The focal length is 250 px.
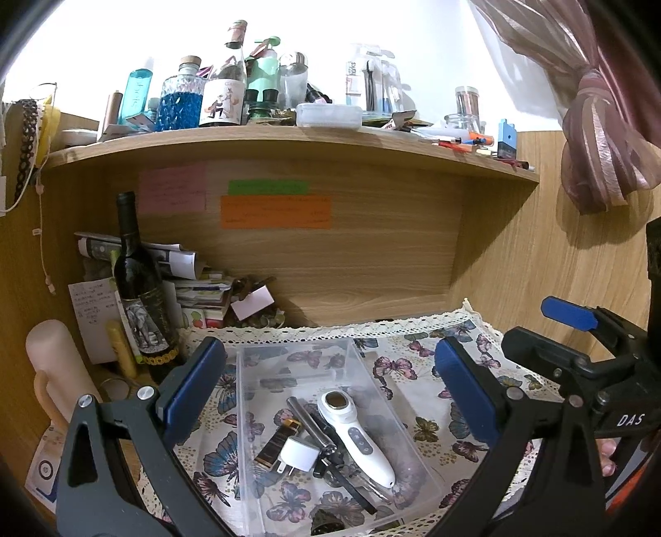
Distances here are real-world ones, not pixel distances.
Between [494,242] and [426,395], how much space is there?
32.8 cm

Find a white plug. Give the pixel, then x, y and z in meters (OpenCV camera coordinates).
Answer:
(300,455), at (-0.031, 0.188, 0.200)

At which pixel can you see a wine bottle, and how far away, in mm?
[139, 289], 256 mm

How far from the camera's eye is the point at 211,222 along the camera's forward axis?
43.1 centimetres

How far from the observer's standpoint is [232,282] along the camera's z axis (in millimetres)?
402

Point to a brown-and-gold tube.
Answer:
[279,444]

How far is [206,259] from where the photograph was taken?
448 mm

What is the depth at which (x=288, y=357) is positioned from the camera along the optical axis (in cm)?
33.7

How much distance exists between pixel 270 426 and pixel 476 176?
0.583 metres

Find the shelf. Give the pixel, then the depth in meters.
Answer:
(289, 141), 0.230 meters

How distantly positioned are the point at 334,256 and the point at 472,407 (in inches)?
17.61

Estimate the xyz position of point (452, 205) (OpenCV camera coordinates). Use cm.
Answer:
(28.2, -14.0, 52.9)

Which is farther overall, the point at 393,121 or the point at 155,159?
the point at 155,159

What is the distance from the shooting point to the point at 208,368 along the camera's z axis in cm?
8.5

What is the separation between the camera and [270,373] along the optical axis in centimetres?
34.0

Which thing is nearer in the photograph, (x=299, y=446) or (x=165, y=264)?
(x=299, y=446)

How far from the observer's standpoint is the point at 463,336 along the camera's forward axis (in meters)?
0.475

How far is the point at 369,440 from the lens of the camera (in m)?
0.240

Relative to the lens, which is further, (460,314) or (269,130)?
(460,314)

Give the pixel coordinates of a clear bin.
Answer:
(311, 375)

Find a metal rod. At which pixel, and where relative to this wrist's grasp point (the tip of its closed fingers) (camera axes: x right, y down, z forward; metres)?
(310, 426), offset (-0.023, 0.150, 0.121)

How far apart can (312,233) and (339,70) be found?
0.321 m

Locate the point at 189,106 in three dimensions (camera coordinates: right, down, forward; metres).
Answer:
(-0.164, -0.185, 0.215)
